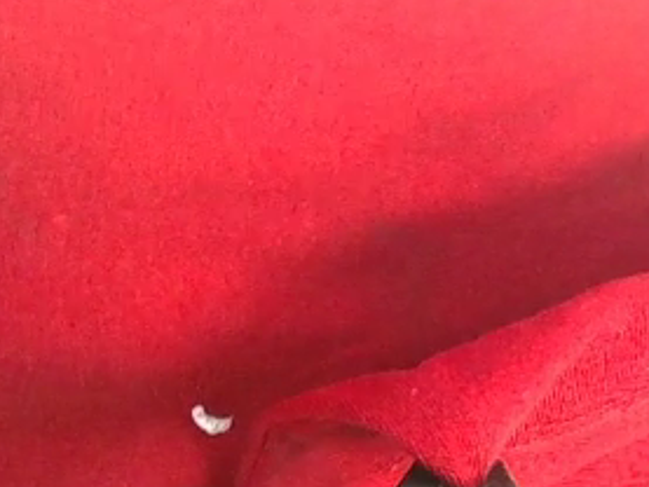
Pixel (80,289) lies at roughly 6 inches from the camera.
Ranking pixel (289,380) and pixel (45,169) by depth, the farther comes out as pixel (289,380).
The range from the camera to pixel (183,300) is 6 inches.
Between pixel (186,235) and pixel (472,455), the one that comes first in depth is pixel (472,455).
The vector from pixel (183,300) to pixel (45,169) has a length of 1 inch.
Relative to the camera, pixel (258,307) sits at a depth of 6 inches.
